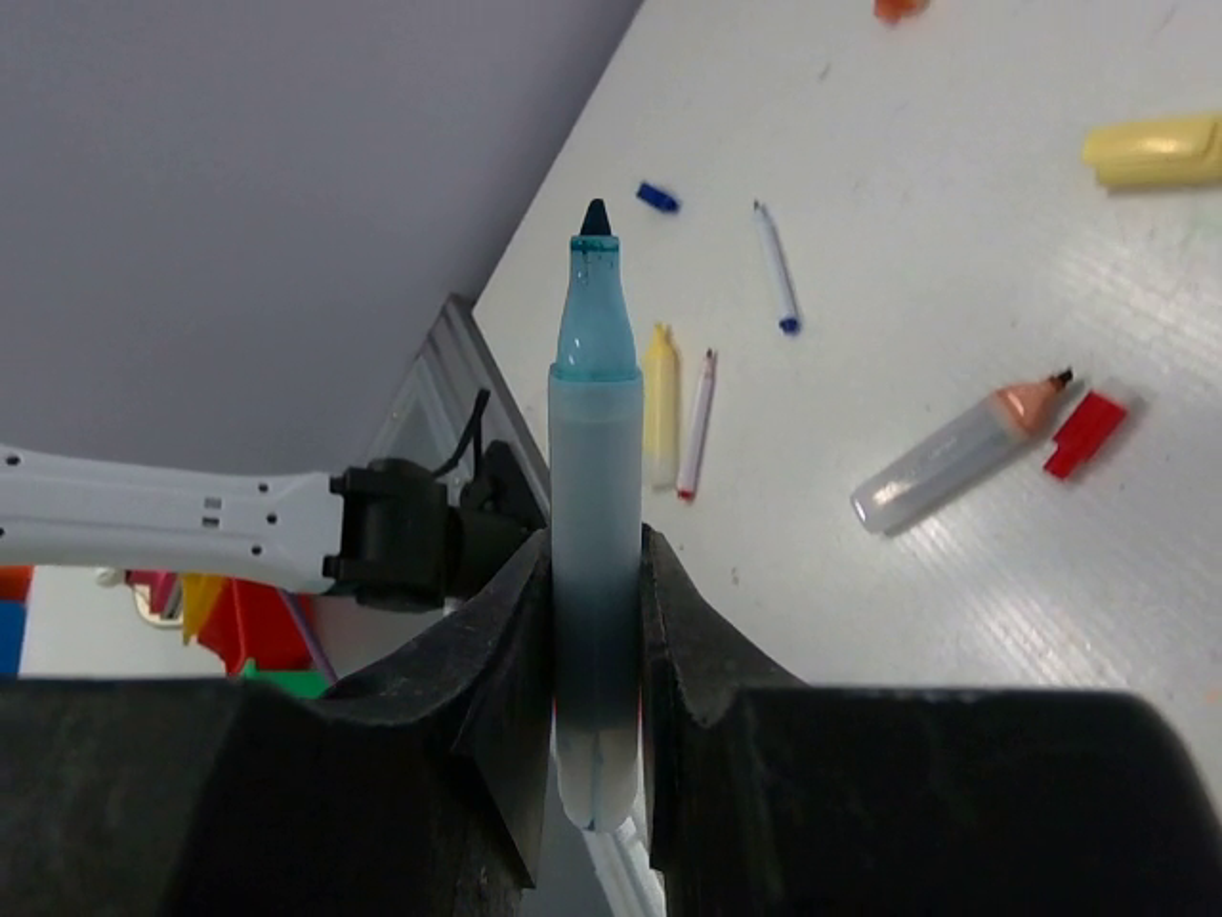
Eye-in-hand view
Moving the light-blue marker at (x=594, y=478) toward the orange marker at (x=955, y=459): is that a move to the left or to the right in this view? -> right
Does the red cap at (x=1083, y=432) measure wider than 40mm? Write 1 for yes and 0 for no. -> 0
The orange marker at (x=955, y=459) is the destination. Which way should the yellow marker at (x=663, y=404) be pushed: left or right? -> right
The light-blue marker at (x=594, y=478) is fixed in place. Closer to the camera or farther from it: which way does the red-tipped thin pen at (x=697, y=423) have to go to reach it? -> closer
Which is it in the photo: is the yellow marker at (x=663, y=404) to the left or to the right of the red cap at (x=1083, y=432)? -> left
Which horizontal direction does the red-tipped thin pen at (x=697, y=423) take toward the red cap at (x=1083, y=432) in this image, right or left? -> right
